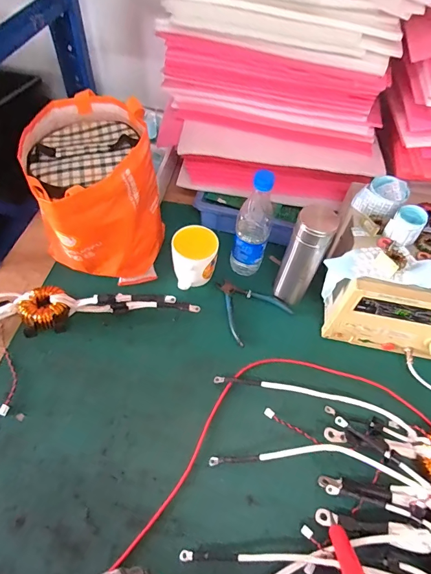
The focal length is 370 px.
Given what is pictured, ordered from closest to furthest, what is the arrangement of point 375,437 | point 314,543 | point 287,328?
point 314,543 < point 375,437 < point 287,328

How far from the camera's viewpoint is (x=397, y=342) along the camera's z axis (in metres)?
0.631

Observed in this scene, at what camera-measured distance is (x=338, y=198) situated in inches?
29.47

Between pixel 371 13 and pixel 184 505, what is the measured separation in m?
0.773

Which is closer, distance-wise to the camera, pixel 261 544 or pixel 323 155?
pixel 261 544

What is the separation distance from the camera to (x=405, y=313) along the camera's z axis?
22.38 inches

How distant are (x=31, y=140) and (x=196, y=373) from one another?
0.460m

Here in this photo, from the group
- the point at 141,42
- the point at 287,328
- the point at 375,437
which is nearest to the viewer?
the point at 375,437

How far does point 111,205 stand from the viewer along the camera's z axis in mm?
569

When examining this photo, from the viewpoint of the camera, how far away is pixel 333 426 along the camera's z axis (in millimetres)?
561

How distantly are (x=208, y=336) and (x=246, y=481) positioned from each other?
235 millimetres

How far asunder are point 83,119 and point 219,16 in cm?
28.0

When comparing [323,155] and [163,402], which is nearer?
[163,402]

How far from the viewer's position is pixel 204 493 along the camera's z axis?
0.524 m

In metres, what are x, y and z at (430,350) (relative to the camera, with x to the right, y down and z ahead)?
(0.355, 0.106, 0.613)

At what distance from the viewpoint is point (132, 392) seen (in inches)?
23.24

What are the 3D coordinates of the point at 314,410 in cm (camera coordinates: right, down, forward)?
(15.5, 19.4, 58.1)

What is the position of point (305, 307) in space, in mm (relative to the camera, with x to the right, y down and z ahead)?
(174, 39, 712)

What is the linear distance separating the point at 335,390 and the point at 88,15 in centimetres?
97.4

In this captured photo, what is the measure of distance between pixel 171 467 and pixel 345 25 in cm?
72.2

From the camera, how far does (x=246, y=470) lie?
539 millimetres

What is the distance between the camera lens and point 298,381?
631mm

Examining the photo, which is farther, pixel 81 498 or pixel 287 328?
pixel 287 328
